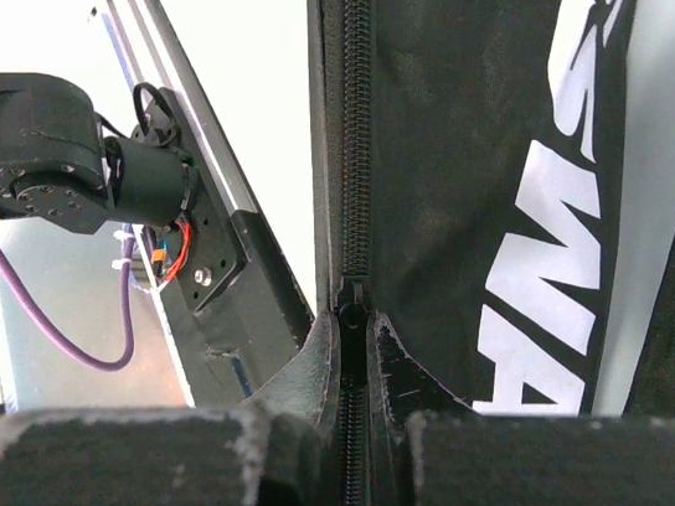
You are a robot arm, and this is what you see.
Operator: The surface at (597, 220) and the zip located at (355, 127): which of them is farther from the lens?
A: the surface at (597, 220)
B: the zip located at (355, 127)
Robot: A
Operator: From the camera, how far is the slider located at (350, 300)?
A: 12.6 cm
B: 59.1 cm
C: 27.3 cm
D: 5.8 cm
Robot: A
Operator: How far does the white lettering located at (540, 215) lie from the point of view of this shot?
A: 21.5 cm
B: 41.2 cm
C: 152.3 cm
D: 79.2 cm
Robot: A
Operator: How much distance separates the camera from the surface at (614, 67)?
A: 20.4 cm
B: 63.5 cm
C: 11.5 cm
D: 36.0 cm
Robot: A
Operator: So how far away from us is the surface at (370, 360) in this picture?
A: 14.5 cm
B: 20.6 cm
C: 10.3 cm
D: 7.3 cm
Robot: C
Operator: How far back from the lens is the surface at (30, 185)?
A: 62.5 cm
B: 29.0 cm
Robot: B
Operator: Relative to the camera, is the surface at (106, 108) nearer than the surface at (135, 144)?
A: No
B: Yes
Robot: A
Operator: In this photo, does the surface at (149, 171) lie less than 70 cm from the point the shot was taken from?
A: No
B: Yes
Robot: B
